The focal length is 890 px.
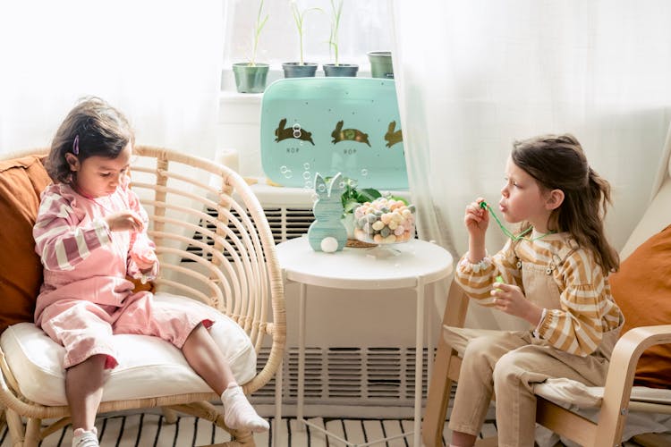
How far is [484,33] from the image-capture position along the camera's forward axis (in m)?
2.35

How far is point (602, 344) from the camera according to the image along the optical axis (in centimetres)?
197

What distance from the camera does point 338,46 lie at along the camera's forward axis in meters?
2.72

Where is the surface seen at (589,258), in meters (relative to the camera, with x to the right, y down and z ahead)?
(0.54, 0.08, 1.89)

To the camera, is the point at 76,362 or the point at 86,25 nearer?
the point at 76,362

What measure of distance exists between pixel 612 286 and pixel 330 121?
85 cm

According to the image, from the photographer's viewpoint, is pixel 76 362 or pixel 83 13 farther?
pixel 83 13

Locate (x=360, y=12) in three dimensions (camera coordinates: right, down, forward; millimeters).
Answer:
(74, -637, 2682)

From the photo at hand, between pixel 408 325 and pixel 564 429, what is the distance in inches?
30.3

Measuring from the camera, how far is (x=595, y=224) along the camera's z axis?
1925mm

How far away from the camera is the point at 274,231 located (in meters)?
2.52

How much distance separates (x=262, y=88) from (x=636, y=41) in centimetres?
107

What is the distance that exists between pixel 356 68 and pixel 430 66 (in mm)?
366

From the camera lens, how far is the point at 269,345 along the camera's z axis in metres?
2.60

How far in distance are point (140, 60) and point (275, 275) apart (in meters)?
0.71

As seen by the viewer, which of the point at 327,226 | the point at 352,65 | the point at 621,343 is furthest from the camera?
the point at 352,65

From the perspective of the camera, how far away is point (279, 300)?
2010mm

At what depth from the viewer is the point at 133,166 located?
7.53 feet

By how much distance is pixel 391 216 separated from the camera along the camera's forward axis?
85.0 inches

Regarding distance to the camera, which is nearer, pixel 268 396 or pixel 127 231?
pixel 127 231

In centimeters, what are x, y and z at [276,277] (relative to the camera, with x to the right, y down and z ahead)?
(-14, 12, 202)

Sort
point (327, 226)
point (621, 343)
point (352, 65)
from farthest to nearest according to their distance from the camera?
point (352, 65) > point (327, 226) > point (621, 343)

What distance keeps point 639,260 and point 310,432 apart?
1000 millimetres
